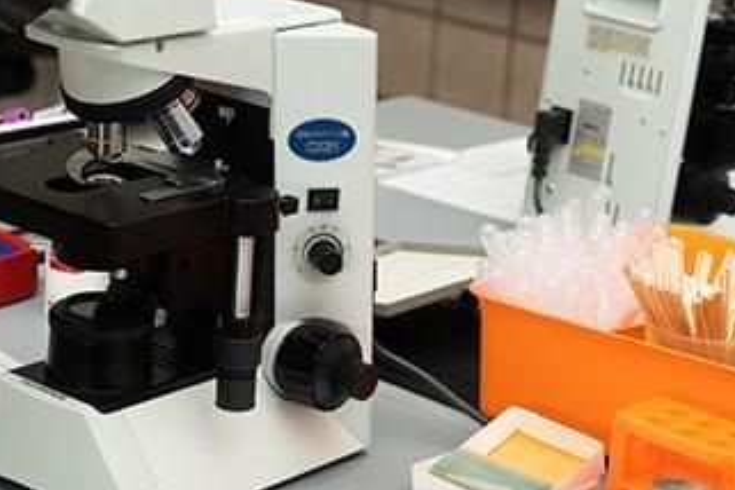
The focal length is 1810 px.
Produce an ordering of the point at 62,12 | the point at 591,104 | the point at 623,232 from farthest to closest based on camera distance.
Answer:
the point at 591,104 → the point at 623,232 → the point at 62,12

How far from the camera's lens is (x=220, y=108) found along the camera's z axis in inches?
58.6

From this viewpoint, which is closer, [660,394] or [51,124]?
[660,394]

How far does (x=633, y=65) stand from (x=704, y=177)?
0.17 m

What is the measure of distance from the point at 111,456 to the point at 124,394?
0.19 feet

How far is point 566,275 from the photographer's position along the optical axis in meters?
1.63

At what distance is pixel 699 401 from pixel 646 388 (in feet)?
0.17

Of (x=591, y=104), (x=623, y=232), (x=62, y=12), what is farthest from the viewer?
(x=591, y=104)

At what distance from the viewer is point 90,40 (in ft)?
4.35

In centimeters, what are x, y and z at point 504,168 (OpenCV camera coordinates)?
(19, -10, 245)

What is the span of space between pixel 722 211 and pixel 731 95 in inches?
5.8

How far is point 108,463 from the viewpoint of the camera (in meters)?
1.38

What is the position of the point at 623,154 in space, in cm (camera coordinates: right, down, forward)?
(30, -10, 210)

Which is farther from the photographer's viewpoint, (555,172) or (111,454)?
(555,172)

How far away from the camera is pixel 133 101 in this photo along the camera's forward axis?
1.36 meters

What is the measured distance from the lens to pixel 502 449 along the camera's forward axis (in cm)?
155

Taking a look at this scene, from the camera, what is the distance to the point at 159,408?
1420 millimetres

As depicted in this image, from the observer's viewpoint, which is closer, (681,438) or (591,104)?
(681,438)

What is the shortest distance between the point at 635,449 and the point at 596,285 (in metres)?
0.23

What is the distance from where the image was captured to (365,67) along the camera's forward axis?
150 cm

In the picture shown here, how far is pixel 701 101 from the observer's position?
216 cm

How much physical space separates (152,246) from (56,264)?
0.35 metres

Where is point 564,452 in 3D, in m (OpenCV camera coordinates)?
(0.17, 0.18, 1.53)
